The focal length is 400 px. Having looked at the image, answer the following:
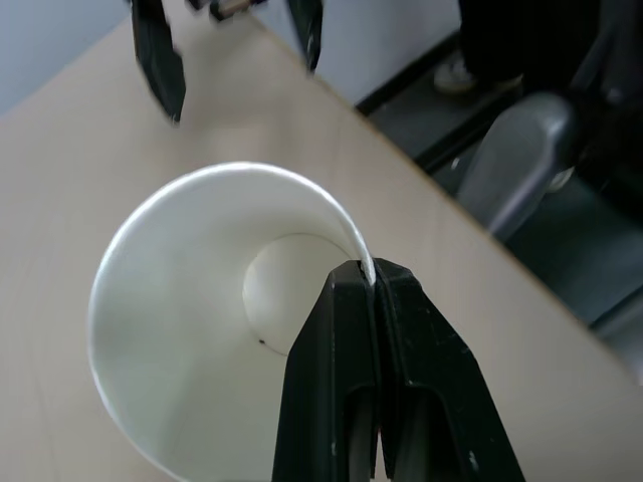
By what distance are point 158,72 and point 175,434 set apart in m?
0.171

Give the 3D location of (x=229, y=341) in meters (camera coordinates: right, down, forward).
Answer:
(-0.033, 0.036, 0.142)

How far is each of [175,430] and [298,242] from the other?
74mm

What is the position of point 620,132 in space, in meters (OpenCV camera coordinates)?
(0.278, -0.103, 0.362)

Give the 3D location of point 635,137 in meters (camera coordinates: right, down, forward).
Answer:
(0.285, -0.096, 0.354)

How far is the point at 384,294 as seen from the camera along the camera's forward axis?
73 mm

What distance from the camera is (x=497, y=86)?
3.474 feet

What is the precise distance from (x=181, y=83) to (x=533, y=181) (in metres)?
0.366

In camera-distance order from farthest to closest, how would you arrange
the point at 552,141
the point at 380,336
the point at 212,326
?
the point at 552,141, the point at 212,326, the point at 380,336

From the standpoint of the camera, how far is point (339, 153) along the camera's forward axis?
1.145 feet

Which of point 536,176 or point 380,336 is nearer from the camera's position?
point 380,336

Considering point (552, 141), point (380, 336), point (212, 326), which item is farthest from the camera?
point (552, 141)

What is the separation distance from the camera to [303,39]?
20.9cm

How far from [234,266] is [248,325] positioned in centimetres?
2.6

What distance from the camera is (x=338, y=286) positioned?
7.4cm

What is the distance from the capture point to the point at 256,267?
153 millimetres

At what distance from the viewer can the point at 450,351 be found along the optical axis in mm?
63

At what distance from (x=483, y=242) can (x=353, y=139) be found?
14.3 centimetres

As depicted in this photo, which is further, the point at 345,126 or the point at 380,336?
the point at 345,126

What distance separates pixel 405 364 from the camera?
0.196ft

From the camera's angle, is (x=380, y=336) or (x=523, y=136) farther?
(x=523, y=136)

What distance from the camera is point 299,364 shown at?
6.4cm

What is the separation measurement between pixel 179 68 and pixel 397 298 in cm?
19.9
